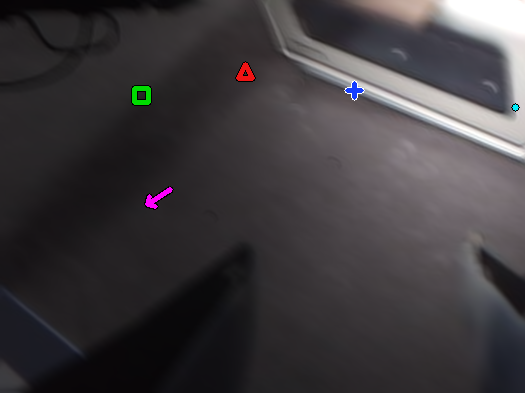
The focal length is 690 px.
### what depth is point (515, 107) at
0.506 m

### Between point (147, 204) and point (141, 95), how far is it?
0.143 m

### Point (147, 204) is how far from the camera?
0.674 m

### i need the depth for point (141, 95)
0.758 m

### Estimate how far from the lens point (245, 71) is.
0.735 m

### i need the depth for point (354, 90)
0.659 m

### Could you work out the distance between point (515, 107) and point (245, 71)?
0.317 m

